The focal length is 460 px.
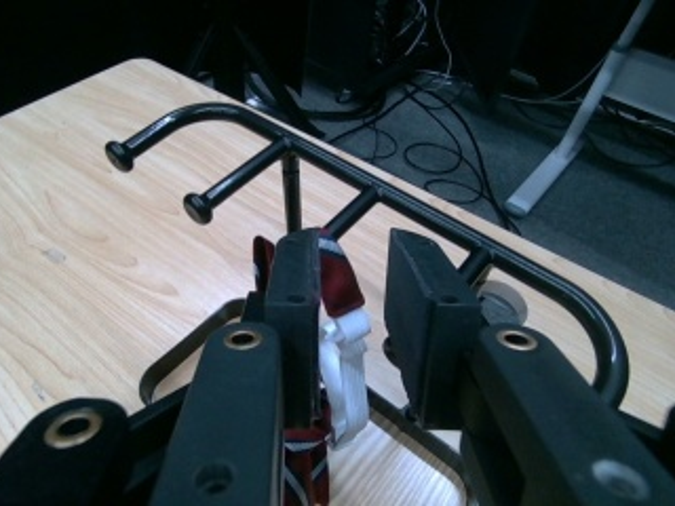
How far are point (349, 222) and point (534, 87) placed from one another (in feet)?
6.410

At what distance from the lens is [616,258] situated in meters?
1.304

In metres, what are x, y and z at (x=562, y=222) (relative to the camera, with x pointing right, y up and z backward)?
(0.661, 0.090, -1.382)

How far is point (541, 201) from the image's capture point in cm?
144.1

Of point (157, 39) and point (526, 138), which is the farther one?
point (526, 138)

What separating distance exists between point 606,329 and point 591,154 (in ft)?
5.646

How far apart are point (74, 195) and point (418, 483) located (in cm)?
39.0

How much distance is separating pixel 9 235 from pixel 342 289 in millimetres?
375

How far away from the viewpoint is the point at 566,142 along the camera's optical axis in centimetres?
150.4

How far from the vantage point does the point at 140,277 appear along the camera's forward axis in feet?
1.206

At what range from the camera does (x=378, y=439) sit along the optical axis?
0.286 m

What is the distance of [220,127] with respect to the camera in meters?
0.512

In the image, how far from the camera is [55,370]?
31.0 centimetres

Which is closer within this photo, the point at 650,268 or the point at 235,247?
the point at 235,247

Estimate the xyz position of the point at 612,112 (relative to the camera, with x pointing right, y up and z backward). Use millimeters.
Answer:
(1029, 526, -1759)

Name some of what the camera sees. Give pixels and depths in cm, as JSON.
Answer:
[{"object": "strap", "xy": [340, 279], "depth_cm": 15.5}]

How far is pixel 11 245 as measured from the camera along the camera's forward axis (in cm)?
38.1

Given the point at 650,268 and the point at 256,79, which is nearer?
the point at 650,268
